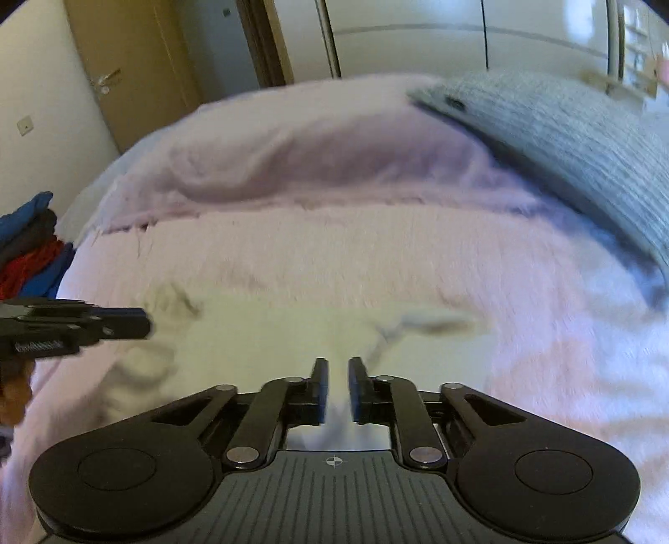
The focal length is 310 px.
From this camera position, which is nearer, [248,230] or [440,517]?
[440,517]

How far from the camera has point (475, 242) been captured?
0.264 metres

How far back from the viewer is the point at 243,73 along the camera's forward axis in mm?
1531

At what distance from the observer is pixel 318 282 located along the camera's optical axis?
26.8 cm

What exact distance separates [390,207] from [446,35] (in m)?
1.534

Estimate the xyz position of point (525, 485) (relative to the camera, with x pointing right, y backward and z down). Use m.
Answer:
(0.037, -0.040, 0.037)

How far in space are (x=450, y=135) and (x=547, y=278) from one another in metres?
0.207

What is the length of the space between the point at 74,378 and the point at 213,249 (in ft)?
0.732

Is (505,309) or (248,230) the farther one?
(248,230)

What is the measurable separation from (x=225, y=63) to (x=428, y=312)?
2.012m

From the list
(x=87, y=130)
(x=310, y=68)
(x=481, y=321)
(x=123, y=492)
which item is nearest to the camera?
(x=123, y=492)

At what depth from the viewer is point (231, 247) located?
33.0cm

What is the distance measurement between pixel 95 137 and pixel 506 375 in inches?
72.83

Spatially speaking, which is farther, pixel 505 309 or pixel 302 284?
pixel 302 284

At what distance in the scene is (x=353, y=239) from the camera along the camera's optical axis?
0.297 metres

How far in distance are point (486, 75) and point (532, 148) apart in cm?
11.8

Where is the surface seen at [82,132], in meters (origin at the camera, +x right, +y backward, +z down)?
(-1.258, -1.067, -0.786)

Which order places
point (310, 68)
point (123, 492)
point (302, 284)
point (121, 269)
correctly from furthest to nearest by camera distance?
point (310, 68) > point (121, 269) > point (302, 284) > point (123, 492)

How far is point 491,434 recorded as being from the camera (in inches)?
2.24

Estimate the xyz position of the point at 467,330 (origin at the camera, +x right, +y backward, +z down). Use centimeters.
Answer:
(10.2, -20.8, 3.3)

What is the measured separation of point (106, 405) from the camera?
0.697 feet

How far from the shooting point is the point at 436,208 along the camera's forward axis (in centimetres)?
30.8

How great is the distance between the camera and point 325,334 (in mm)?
231
